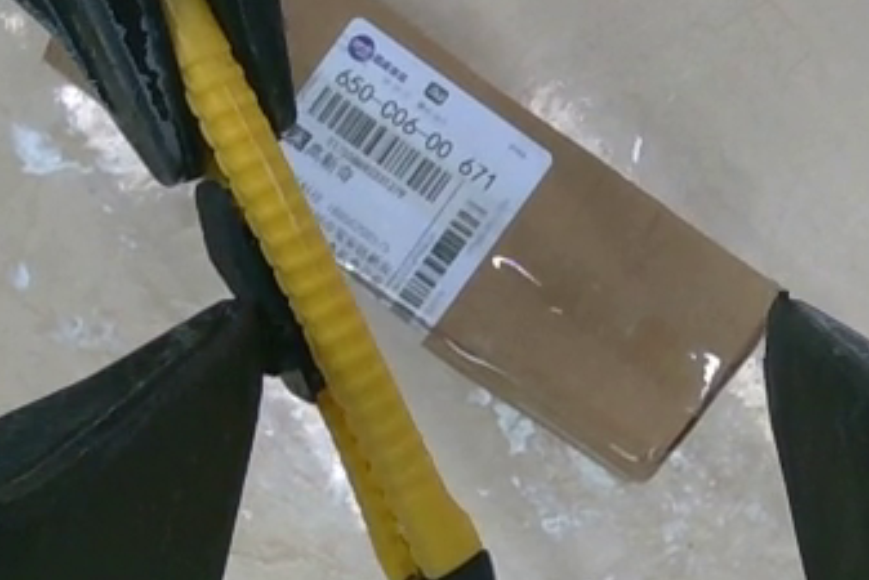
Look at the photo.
Q: To set a sponge in the opposite half of the image from the part of the brown box near column 607, row 318, should the robot put it in the left or right half? Return JSON.
A: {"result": "left"}
Q: Would nudging the camera leftward bring the brown box near column 607, row 318 closer to the middle of the view? Return JSON.
A: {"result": "no"}
